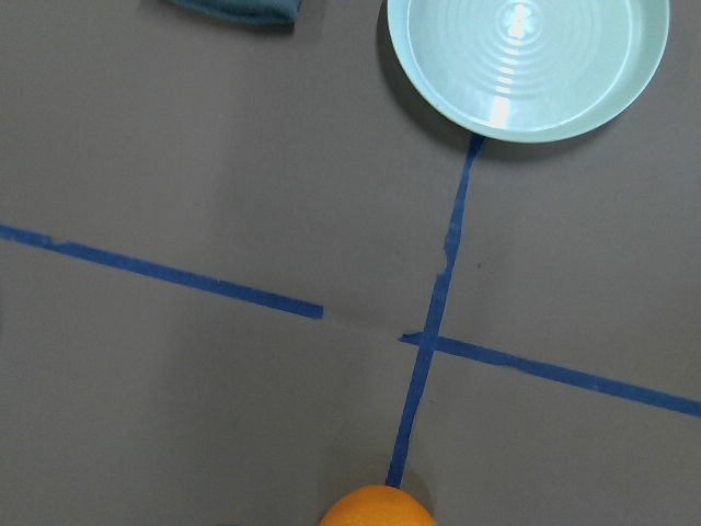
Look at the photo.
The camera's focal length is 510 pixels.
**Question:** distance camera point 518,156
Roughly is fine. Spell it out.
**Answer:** thirteen inches

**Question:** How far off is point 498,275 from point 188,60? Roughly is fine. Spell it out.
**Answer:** ten inches

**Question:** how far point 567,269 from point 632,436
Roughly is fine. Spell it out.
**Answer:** four inches

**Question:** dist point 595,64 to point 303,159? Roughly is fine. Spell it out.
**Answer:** eight inches

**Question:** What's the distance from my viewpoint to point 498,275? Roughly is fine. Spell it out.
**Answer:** thirteen inches

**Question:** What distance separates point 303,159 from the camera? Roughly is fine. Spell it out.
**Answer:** fourteen inches

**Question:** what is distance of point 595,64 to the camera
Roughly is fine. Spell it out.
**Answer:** thirteen inches

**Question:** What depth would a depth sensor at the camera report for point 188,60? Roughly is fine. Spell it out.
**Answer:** fourteen inches

